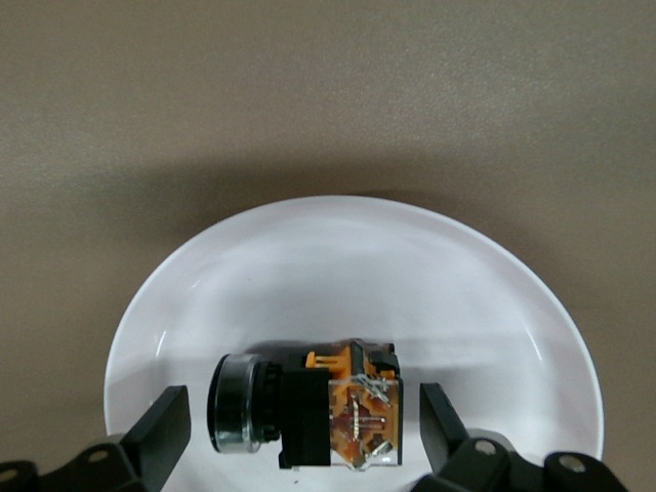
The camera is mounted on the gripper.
Operator: Estimate depth: the point at (190, 131).
Robot: 5.7in
Operator: Along the optical axis, what's the offset from the point at (399, 44) to the point at (198, 285)?
Robot: 0.8in
Operator: Estimate depth: the point at (502, 44).
Robot: 5.1in
Operator: Is the point at (27, 432) set back farther from the camera than the point at (522, 289)? Yes or no?
Robot: Yes
Operator: How long would a straight line from the point at (27, 432) to the point at (198, 285) be?
Robot: 4.7in
Operator: Depth of the point at (544, 366) from the viewer?
Robot: 5.8in
